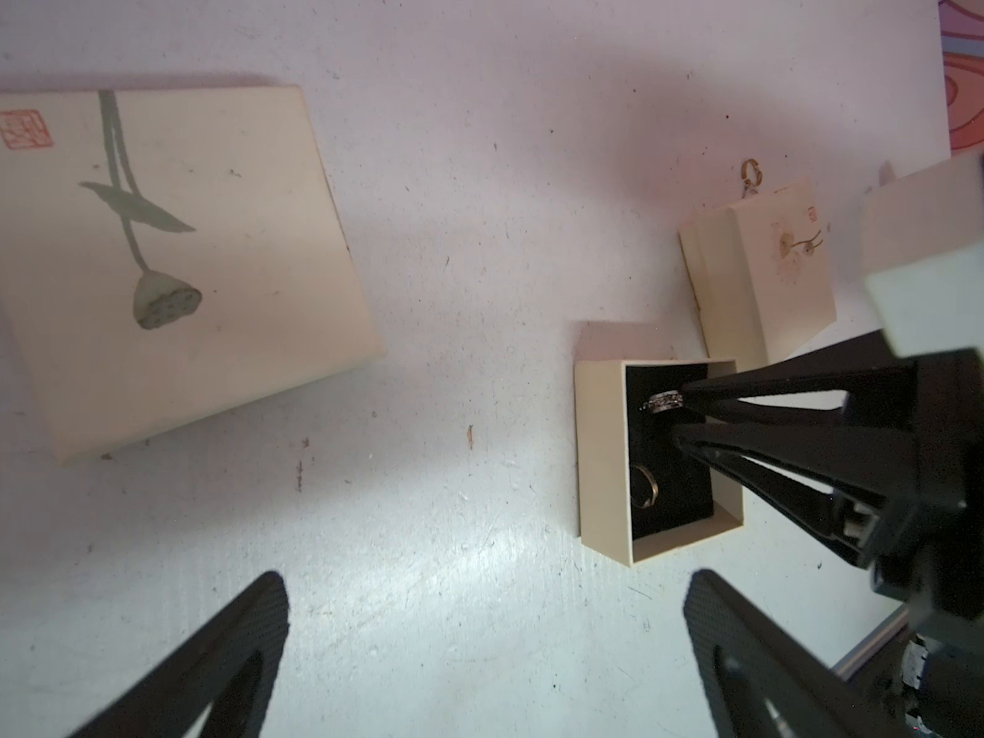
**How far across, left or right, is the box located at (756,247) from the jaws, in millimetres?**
That's 146 millimetres to the right.

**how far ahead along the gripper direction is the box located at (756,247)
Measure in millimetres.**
Close to 162 millimetres.

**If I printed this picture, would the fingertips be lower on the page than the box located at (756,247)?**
Yes.

